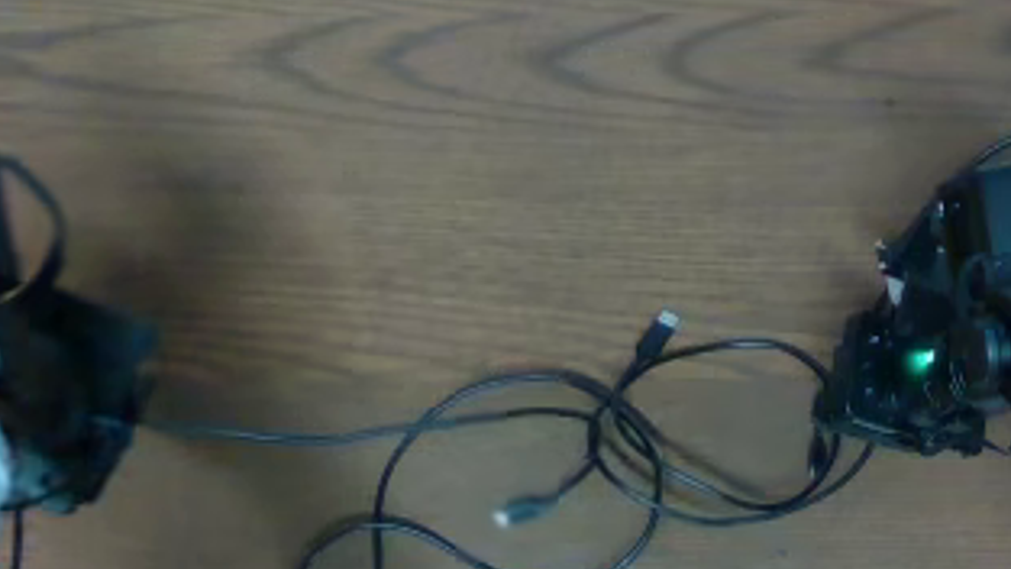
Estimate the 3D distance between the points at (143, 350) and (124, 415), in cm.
4.0
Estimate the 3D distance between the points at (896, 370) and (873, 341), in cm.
2.3
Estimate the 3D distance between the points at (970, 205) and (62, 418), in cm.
47.3
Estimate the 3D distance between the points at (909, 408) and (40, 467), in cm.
47.4
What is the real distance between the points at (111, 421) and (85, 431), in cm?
1.6
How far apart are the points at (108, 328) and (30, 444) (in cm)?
8.0
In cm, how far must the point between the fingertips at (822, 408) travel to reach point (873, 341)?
10.7
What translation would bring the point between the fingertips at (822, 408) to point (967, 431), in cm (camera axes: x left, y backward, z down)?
-7.4, 7.6, 1.7
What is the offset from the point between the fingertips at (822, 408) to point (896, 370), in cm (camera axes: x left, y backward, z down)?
-2.3, 10.9, -1.8
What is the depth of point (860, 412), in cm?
85.0
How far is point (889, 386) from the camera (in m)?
0.855
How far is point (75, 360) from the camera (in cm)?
69.0
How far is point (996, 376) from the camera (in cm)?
71.6
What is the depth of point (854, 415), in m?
0.852
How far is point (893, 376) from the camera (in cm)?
85.3
